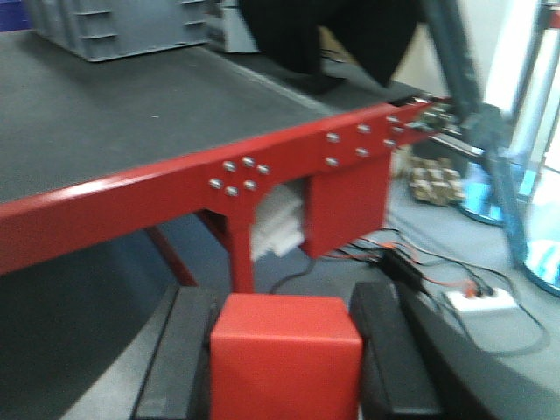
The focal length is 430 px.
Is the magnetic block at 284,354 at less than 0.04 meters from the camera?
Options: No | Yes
No
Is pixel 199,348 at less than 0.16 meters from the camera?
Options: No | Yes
Yes
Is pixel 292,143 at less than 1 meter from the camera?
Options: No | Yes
Yes
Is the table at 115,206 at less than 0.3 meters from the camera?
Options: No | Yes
No
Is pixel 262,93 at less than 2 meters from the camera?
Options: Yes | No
Yes
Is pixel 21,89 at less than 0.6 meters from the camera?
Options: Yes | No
No
